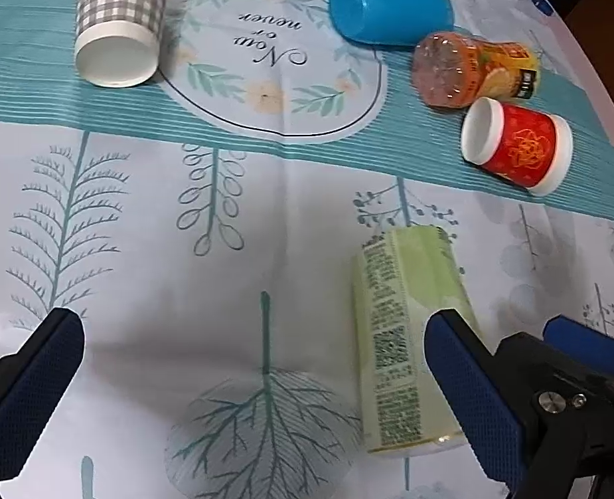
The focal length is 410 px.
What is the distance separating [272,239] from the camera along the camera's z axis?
0.744ft

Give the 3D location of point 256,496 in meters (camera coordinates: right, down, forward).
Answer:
(-0.020, 0.123, 0.175)

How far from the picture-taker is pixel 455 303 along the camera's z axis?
0.589 feet

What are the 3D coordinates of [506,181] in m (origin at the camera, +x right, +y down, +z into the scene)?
(0.175, -0.053, 0.321)

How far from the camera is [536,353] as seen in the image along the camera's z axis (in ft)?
0.409

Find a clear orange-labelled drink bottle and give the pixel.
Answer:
[470, 70]

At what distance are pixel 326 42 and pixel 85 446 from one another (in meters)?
0.329

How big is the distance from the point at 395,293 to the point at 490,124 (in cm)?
16.6

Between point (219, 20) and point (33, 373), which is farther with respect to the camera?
point (219, 20)

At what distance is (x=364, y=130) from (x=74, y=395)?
0.815 feet

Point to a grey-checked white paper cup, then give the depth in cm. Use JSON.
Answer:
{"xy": [118, 12], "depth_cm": 18.3}

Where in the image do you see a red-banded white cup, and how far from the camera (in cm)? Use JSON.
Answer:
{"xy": [517, 145], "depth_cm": 27.0}

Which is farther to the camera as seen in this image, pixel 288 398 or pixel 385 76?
pixel 385 76

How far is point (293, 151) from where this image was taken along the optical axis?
0.253 metres

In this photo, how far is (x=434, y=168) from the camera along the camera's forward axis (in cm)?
29.4

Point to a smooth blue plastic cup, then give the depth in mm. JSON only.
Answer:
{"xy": [391, 10], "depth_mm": 287}

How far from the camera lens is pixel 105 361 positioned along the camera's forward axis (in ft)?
0.569

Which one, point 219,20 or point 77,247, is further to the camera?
point 219,20

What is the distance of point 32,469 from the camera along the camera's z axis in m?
0.141

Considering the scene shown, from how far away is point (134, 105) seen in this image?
0.228 meters

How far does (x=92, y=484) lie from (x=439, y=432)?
155 mm
